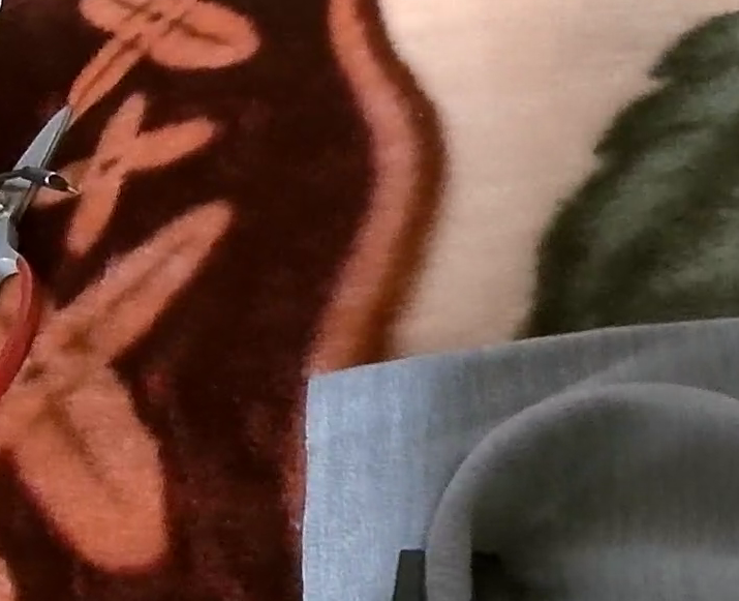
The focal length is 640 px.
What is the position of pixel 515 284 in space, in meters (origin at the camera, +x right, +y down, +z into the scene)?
(0.039, -0.005, 0.170)

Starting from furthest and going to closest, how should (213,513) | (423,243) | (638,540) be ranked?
(423,243), (213,513), (638,540)

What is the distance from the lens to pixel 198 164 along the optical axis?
25.8cm

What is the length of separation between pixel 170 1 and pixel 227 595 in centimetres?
34.2

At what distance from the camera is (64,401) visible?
191 millimetres

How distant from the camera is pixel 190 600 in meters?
0.136

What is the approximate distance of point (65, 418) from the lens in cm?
18.6

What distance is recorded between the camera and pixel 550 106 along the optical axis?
224mm

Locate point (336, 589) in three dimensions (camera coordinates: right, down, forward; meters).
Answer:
(-0.008, 0.061, 0.126)

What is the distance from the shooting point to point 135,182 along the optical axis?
26.4 centimetres

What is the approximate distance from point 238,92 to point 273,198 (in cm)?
8.4

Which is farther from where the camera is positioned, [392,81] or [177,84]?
[177,84]

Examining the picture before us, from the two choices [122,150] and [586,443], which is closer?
[586,443]

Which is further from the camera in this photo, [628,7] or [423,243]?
[628,7]

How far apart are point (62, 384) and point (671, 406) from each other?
184 millimetres

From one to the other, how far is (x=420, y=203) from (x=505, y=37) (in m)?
0.106

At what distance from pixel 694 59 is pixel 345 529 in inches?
8.91

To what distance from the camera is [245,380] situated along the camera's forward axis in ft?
0.576

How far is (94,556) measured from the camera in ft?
0.498

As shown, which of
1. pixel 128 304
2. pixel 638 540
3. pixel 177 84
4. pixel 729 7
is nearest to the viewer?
pixel 638 540

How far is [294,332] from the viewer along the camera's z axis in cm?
18.2

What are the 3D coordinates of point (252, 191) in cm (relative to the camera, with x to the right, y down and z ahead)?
(-4.4, -4.2, 23.5)

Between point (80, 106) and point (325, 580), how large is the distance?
0.309 m
